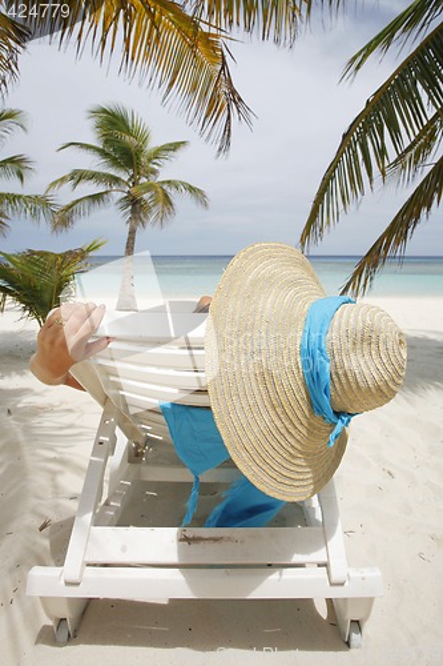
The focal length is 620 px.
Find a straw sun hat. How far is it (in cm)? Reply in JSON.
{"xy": [280, 364], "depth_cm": 113.4}
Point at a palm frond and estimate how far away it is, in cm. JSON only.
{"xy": [398, 231], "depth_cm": 325.9}
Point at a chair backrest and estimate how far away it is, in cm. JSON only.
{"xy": [149, 364], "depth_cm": 124.0}
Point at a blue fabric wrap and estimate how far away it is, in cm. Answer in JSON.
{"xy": [322, 361], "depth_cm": 109.7}
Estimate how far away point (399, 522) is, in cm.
172.0
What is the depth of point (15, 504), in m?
1.756
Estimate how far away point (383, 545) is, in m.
1.614
